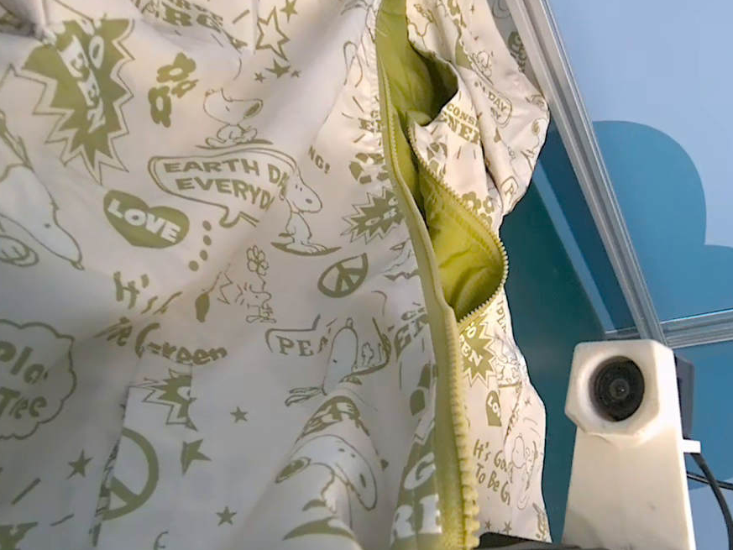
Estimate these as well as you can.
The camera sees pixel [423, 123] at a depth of 0.453 m.
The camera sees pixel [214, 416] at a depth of 0.234 m.
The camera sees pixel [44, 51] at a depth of 0.220 m.
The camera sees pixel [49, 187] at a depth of 0.221 m.
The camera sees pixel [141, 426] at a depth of 0.222 m.
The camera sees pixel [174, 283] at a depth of 0.233 m.
